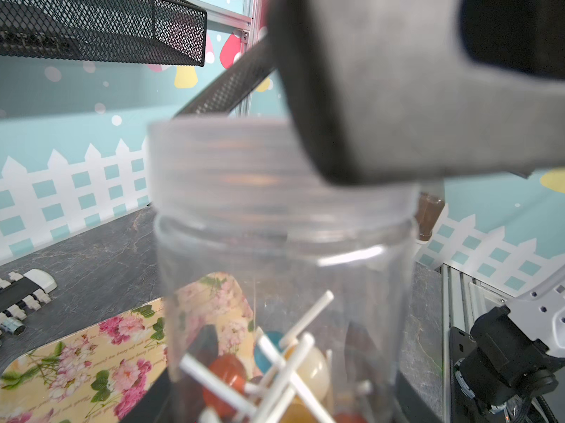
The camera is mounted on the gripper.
In this picture, how far from the camera is the spot at pixel <260, 26>?
Answer:
69.6 centimetres.
Which one is deeper in the image, the spot at pixel <183, 123> or the spot at pixel <486, 259>?
Answer:
The spot at pixel <486, 259>.
Work out how much farther the spot at pixel <64, 247> lies from the camera than the spot at pixel <497, 351> does.
Answer:
13.0 centimetres.
does the spot at pixel <247, 275> exceed 7 centimetres in distance from the camera
(yes/no)
Answer:
No.
Depth estimate for the spot at pixel <482, 203>, please.
Answer:
57.2 centimetres.
